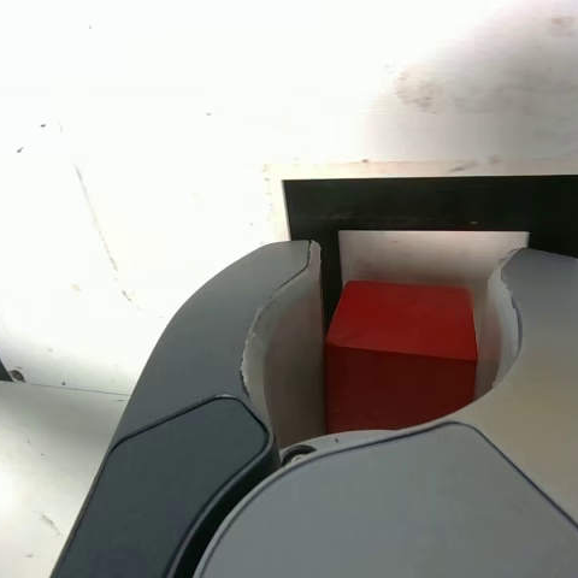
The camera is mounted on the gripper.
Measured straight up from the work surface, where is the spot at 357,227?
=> Roughly 0.000 m
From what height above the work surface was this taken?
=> Roughly 0.147 m
